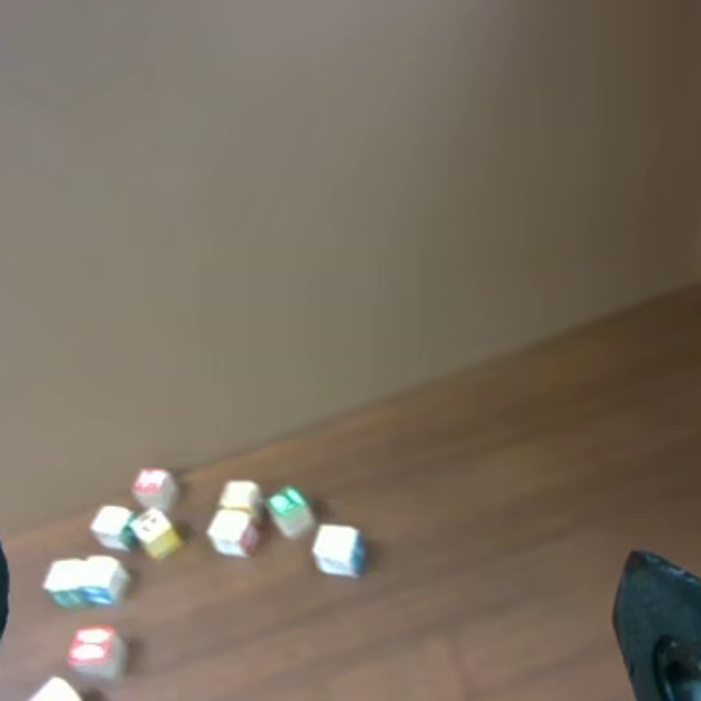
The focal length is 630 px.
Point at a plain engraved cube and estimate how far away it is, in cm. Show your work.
Position in the image: (341, 544)
Edge pixels: (314, 550), (363, 550)
Apparent size = 363 − 314 = 49 px
True size ≈ 4.2 cm
Depth = focal length × true size ÷ apparent size = 630 × 4.2 ÷ 49 = 54.0 cm
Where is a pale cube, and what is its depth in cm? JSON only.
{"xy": [154, 487], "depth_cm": 66.6}
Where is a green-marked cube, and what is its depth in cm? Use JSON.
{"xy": [289, 507], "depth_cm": 59.6}
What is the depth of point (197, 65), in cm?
50.8
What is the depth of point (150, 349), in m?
0.63
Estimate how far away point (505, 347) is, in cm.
73.8
